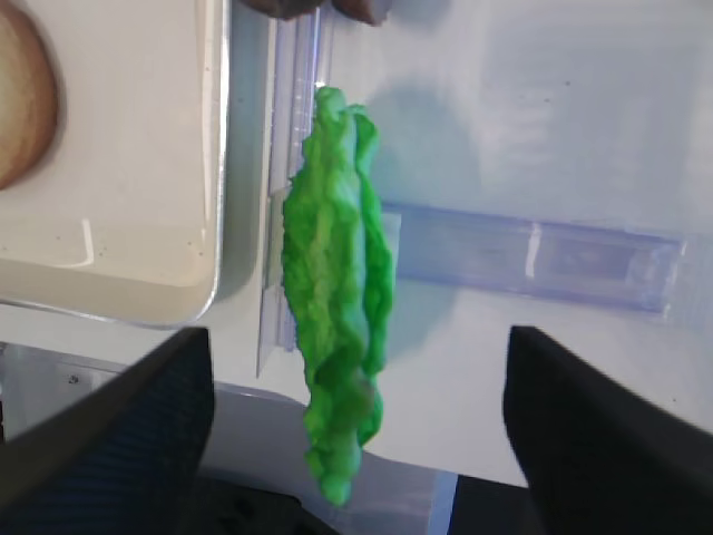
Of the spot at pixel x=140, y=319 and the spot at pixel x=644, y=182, the spot at pixel x=140, y=319 is higher.
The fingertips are 12.0cm off the table.
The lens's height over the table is 23.0cm.
